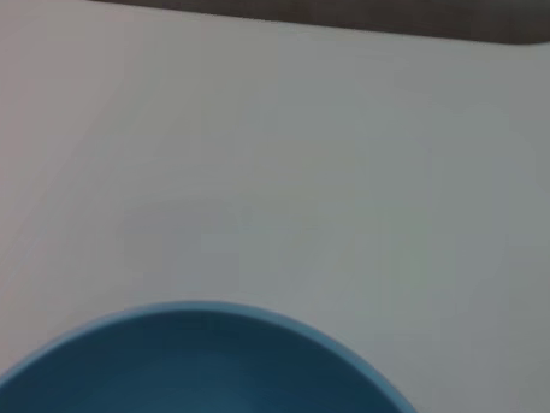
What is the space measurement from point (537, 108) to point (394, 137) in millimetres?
83

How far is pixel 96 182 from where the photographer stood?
0.41 metres

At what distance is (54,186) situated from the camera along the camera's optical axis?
1.354 feet

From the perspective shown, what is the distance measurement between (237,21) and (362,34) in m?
0.09

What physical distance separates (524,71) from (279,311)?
0.715ft

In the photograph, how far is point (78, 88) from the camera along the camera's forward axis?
47.2 centimetres

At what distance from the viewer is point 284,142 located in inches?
16.41

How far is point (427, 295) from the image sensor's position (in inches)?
13.17

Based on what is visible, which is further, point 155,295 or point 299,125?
point 299,125

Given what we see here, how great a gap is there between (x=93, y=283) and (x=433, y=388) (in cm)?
17.1

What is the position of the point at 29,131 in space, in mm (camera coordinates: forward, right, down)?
(448, -149, -45)

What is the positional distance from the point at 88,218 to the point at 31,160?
0.06 meters

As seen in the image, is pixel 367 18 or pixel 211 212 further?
pixel 367 18

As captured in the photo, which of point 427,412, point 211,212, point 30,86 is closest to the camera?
point 427,412

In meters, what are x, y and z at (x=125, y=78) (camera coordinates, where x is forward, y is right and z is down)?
(0.474, -0.096, -0.082)

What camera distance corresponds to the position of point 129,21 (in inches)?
20.43

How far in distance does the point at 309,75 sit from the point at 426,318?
0.627 ft

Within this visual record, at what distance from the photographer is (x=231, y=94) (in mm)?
451

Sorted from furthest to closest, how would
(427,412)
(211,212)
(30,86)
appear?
(30,86) > (211,212) > (427,412)

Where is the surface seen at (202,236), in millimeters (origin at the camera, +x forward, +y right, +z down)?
(375, -37, 16)

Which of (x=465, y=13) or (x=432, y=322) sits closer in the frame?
(x=432, y=322)

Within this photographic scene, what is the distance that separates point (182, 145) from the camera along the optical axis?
425mm

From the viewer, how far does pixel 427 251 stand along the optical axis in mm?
352
